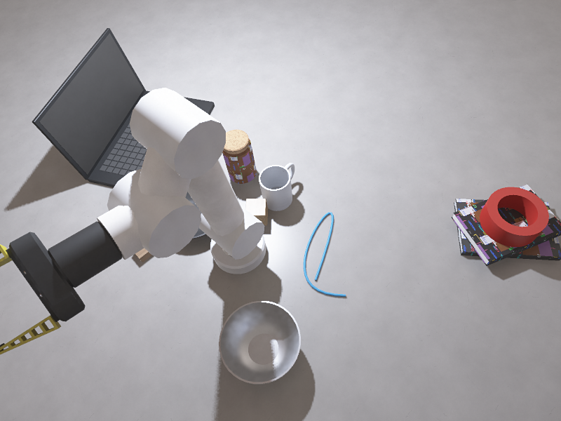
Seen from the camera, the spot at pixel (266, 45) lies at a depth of 1333 mm.
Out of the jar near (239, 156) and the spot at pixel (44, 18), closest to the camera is the jar near (239, 156).
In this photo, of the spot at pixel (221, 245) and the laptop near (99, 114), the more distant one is the laptop near (99, 114).
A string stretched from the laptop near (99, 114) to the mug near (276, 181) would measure 492 mm.
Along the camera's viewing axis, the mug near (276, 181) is 1019 mm out.
